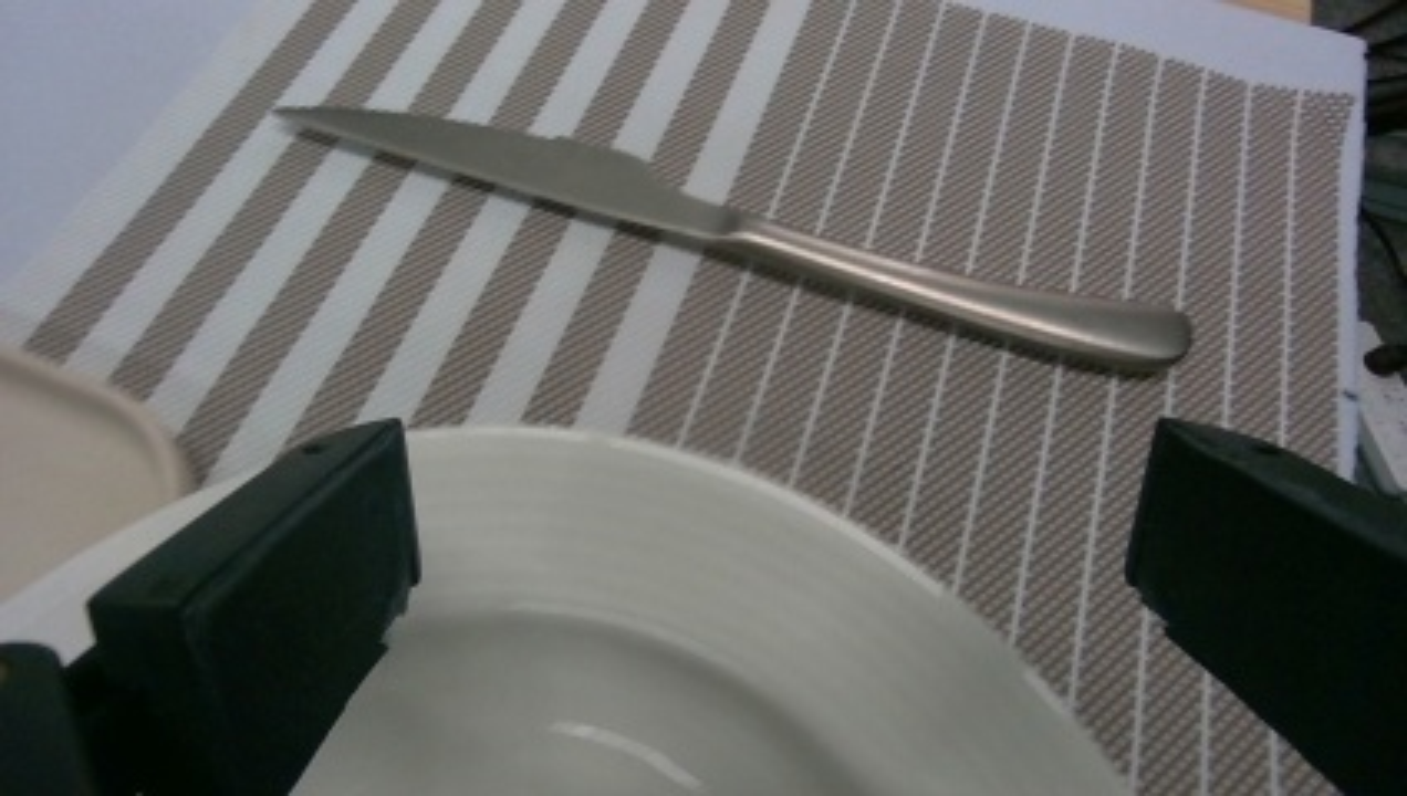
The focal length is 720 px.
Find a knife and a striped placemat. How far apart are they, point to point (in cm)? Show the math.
Knife: pixel (731, 223), depth ≈ 17.3 cm
Striped placemat: pixel (930, 184), depth ≈ 18.6 cm
Difference across the image ≈ 5.4 cm
Depth difference = 18.6 - 17.3 = 1.3 cm
Total distance = sqrt(difference across the image^2 + depth difference^2) = sqrt(5.4^2 + 1.3^2) = 5.6 cm
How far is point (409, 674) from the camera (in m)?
0.117
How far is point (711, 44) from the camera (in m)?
0.203
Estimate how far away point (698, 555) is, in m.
0.115
